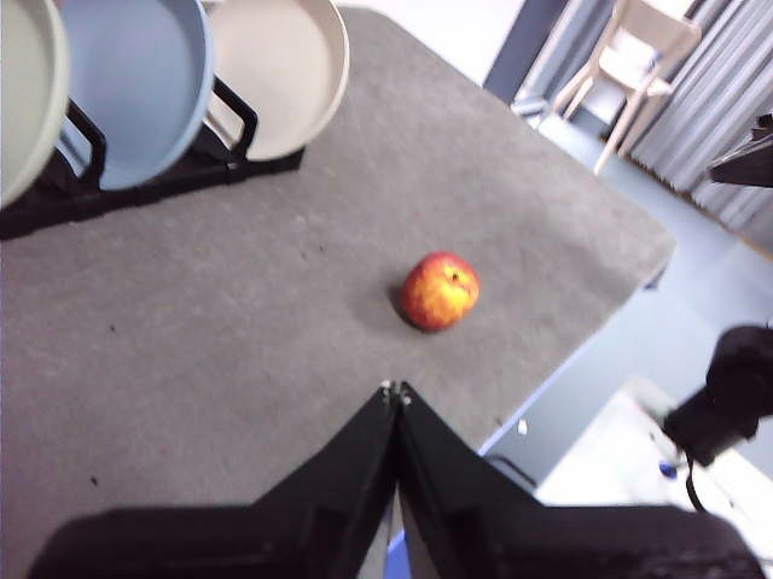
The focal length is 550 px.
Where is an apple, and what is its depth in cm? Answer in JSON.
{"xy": [440, 292], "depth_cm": 51.1}
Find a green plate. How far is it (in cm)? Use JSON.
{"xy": [23, 92], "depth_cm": 40.4}
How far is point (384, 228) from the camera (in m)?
0.640
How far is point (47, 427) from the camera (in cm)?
35.6
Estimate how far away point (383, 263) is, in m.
0.596
